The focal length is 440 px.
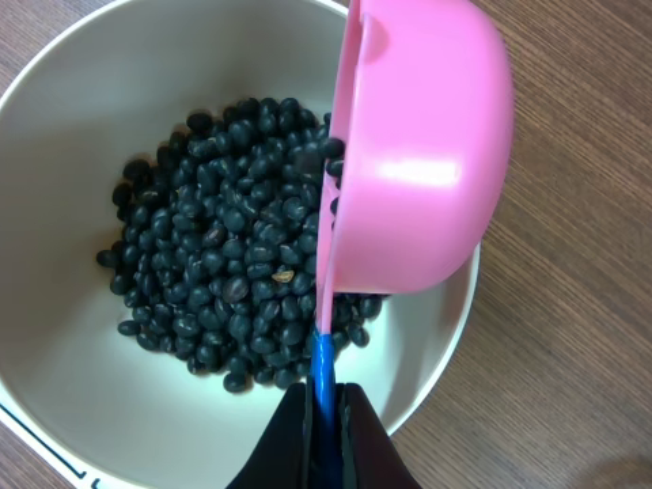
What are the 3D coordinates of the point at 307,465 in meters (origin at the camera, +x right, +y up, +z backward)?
(-0.003, -0.034, -0.067)

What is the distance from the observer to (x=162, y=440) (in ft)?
0.495

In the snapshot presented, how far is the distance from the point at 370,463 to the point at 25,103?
162 mm

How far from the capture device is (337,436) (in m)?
0.081

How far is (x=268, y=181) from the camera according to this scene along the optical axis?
18.2 centimetres

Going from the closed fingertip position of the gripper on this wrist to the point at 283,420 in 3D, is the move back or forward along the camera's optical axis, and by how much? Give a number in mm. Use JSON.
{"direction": "back", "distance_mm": 21}

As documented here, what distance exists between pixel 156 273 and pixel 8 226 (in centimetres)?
5.8

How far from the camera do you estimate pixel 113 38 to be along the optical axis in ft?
0.509

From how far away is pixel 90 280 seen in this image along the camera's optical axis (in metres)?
0.188

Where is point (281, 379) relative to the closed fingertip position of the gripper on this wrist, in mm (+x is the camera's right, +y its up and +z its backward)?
(-18, -22, -89)

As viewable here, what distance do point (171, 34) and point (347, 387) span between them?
0.471 ft

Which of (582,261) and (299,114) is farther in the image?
(582,261)

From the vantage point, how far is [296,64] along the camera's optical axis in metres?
0.175

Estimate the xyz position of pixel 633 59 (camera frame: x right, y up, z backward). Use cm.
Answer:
(17.0, 10.3, -24.1)

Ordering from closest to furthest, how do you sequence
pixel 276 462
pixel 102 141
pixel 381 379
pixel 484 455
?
pixel 276 462
pixel 381 379
pixel 102 141
pixel 484 455

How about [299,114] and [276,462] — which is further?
[299,114]

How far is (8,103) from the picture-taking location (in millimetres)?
146

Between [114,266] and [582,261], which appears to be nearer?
[114,266]

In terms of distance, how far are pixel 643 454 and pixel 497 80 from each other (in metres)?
0.241

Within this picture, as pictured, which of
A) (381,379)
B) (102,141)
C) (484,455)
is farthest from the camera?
(484,455)

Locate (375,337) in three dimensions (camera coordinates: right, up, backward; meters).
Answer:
(0.021, -0.039, -0.182)

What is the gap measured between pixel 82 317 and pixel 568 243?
9.34 inches

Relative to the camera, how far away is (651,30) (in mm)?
241

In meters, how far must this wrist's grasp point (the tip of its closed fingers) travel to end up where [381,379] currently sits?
0.069

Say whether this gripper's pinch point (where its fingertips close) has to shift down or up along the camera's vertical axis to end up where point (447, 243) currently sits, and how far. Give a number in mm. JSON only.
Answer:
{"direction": "up", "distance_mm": 35}

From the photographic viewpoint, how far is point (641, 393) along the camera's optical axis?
8.93 inches

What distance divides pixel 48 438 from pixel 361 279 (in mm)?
114
